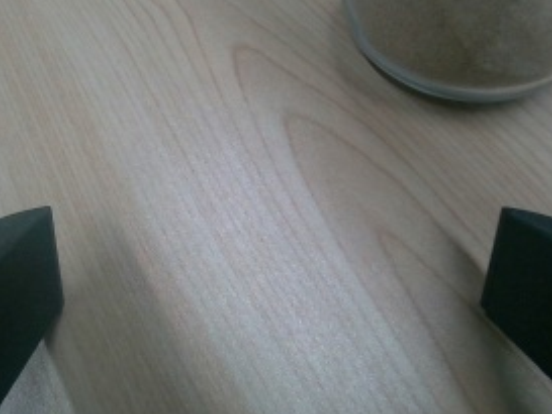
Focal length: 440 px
[request] From the camera's viewpoint, is the point at (328,89) closer in than the point at (387,398)? Reply YES or NO.
[reply] NO.
[request] From the camera's viewpoint, is the point at (85,120) closer in than the point at (21,334)? Reply YES or NO.
[reply] NO.
[request] From the camera's viewpoint, is the point at (369,186) closer in than the point at (340,35)? Reply YES or NO.
[reply] YES.
[request] distance from camera to the point at (387,293)? A rough figure will do.
[reply] 15cm.
[request] Q: distance between the point at (340,35) and the point at (387,398)? A rough figure will do.
[reply] 15cm.
[request] Work out how far the point at (387,293) is from the point at (328,89). A rough figure will do.
[reply] 9cm.
